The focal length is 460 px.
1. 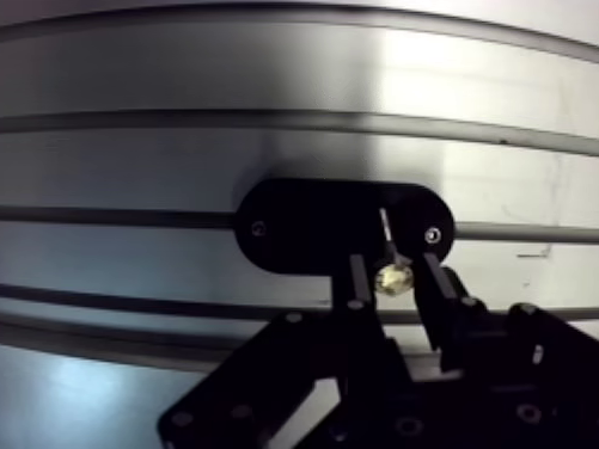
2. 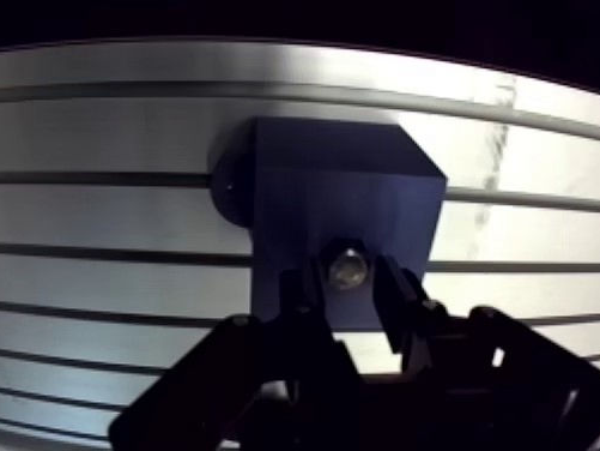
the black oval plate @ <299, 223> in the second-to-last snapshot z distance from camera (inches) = 8
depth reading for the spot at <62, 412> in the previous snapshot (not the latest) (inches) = 10
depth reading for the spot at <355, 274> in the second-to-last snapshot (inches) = 6
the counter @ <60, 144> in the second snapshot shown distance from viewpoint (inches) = 9
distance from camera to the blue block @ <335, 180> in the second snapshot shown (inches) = 7
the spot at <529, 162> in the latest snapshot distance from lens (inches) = 10
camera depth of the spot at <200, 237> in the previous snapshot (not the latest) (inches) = 9
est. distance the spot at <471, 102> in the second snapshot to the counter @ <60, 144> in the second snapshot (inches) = 9
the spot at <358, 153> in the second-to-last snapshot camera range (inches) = 8
